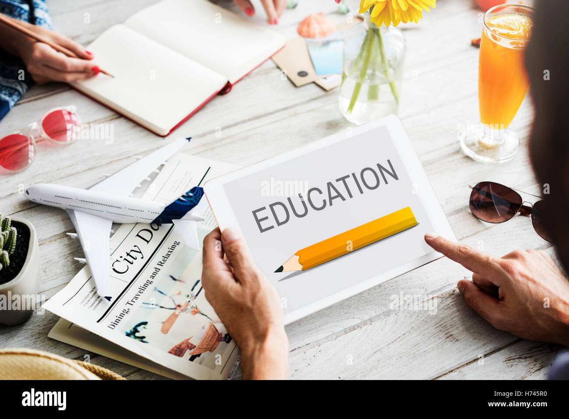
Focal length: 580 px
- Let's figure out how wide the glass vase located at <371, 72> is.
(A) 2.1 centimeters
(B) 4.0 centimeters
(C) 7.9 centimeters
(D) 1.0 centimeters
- C
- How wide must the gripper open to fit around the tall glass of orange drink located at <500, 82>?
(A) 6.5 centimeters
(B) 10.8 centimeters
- A
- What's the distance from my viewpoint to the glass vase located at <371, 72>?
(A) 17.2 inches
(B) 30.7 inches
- B
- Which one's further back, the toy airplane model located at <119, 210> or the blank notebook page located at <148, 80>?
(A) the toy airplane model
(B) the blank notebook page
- B
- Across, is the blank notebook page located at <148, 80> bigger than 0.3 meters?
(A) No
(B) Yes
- A
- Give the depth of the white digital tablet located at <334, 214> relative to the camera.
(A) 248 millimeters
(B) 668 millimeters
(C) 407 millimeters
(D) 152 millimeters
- B
